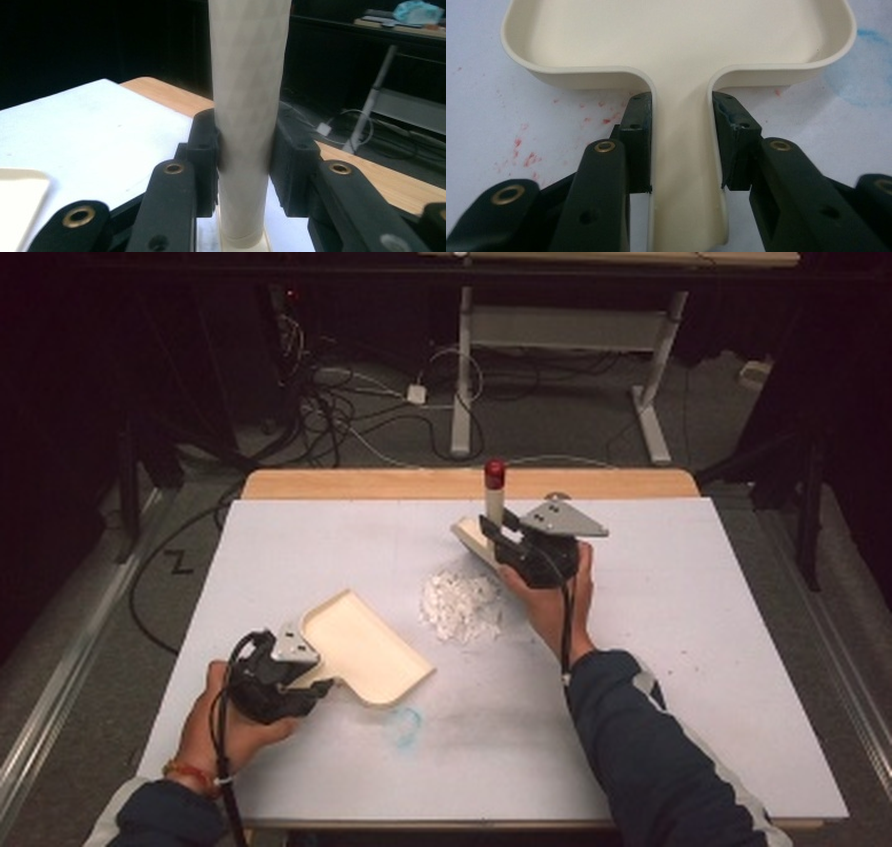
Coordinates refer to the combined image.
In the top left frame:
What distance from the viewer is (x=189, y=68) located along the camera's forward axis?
1.406 metres

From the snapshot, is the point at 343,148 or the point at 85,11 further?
the point at 343,148

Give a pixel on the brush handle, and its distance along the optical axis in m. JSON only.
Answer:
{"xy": [249, 84], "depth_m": 0.075}

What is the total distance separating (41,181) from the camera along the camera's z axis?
0.257 meters

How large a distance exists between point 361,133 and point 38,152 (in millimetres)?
1550

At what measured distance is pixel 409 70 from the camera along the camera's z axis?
48.74 inches

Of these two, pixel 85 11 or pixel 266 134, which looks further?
pixel 85 11

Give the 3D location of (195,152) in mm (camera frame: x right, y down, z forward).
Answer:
(-8, 8, 76)

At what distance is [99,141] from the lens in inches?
12.62

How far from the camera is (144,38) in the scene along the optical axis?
1393mm

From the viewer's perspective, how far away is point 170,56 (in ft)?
4.727

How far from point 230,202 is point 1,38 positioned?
3.805 feet

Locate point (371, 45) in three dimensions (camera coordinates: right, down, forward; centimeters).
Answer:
(78.8, -43.1, 131.8)

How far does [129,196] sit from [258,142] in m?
0.202

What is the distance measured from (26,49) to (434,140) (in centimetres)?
207.0

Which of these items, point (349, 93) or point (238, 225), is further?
point (349, 93)

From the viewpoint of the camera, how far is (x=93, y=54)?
3.873 ft

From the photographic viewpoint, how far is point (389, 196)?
0.962 feet
